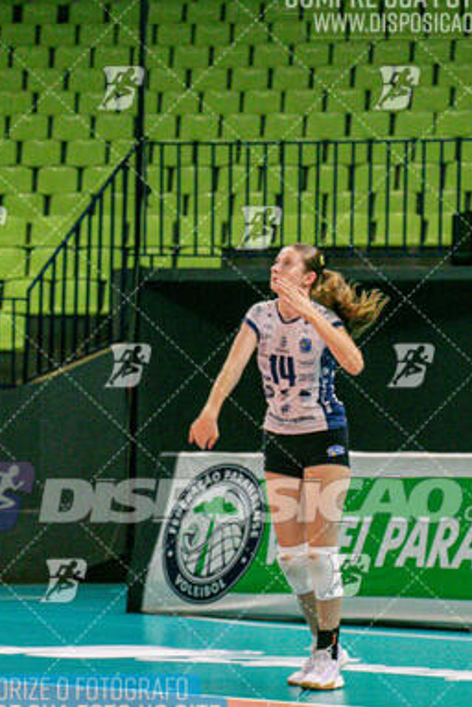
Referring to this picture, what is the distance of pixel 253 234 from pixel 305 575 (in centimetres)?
913

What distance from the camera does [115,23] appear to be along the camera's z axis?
80.4 ft

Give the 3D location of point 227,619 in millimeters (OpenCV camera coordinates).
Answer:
(-60, 1906, 13411)

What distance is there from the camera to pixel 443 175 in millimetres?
16700

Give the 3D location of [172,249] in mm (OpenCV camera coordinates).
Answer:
(-603, -987, 17848)

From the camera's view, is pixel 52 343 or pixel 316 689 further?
pixel 52 343

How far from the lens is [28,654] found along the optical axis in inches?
426

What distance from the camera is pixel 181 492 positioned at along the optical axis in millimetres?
13811

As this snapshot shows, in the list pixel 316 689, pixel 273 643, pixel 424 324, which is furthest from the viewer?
pixel 424 324

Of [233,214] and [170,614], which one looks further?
[233,214]

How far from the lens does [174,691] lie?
885 centimetres

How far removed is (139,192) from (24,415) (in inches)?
100

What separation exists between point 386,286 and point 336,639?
7.45 metres

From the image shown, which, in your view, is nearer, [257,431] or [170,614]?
[170,614]

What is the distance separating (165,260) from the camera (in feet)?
60.7

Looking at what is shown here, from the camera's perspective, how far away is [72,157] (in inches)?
850

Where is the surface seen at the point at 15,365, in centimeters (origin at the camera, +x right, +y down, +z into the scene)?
(-217, 12, 1852)

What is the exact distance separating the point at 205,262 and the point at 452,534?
6.30 metres

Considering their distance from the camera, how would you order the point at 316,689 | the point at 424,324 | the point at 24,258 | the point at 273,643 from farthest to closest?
the point at 24,258
the point at 424,324
the point at 273,643
the point at 316,689

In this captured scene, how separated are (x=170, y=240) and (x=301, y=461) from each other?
10.3 meters

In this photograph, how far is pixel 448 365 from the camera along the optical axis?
16502 mm

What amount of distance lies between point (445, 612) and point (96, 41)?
12.9 meters

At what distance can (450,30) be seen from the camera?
22.1 m
